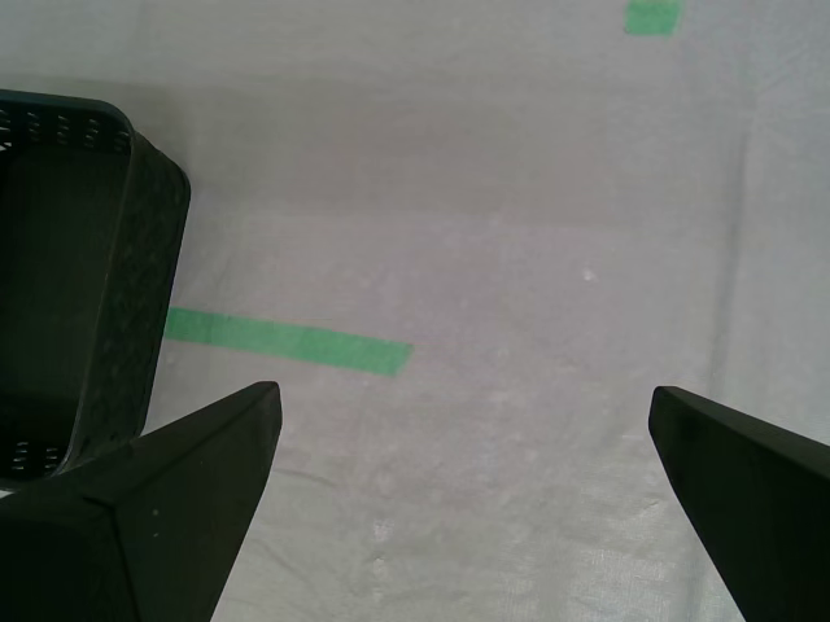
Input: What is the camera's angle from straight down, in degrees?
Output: 9 degrees
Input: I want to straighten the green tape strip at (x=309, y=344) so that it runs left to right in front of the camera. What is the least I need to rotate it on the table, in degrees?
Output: 9 degrees
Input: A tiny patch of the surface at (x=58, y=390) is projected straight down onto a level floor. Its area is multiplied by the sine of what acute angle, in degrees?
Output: 89 degrees
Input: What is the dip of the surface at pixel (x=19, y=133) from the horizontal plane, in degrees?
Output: 85 degrees
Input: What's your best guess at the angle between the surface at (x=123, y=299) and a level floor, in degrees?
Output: 84 degrees
